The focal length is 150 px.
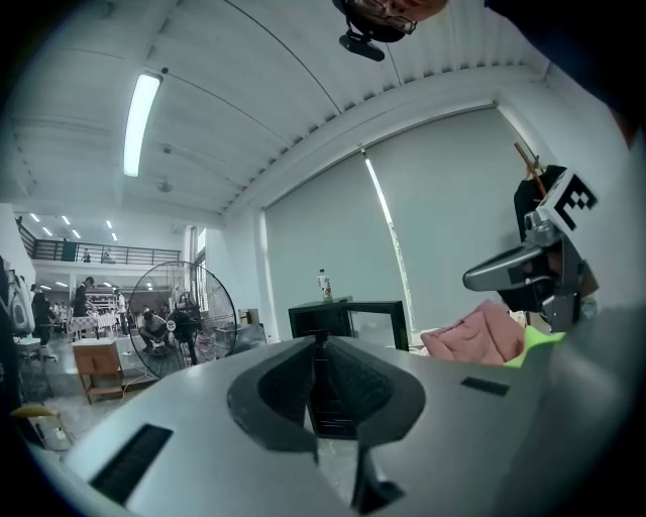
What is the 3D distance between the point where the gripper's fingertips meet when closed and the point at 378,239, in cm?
152.0

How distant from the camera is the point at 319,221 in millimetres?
1932

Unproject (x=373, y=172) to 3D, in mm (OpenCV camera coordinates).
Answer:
(584, -984, 1555)

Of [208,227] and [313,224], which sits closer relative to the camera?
[313,224]

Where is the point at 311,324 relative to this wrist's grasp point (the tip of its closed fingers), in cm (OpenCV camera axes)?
(-8.7, 41.0, 89.6)

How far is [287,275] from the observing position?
2181 mm

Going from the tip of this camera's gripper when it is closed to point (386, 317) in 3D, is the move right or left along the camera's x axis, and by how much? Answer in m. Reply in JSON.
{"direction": "right", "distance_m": 0.234}

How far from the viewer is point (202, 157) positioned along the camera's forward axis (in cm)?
158.3

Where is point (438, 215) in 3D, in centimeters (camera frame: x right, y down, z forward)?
(107.4, -39.6, 118.7)

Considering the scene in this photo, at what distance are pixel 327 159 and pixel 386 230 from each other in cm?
123.8

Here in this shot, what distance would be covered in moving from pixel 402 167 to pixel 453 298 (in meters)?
1.40

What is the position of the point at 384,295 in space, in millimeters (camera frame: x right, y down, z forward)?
(607, 370, 1425)

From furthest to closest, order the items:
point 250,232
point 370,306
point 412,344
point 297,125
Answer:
point 250,232 → point 297,125 → point 412,344 → point 370,306

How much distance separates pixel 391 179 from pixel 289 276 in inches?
70.50

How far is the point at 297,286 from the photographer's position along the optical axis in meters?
2.06

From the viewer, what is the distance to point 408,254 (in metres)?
1.33

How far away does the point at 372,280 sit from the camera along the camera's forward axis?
1501mm

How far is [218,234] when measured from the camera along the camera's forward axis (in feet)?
10.51

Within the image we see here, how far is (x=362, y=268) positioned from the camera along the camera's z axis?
1571mm

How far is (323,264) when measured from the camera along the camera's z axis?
1.84 m

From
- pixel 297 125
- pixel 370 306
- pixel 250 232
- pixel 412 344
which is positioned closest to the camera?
pixel 370 306

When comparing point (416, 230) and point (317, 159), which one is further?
point (317, 159)

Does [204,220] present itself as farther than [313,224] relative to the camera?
Yes

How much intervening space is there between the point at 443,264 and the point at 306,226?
1.65m

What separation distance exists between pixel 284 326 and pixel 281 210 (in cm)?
183.5

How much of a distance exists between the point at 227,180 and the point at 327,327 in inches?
108.00

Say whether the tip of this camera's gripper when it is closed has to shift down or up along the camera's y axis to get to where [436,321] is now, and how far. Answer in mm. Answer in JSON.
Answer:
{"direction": "down", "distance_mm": 522}
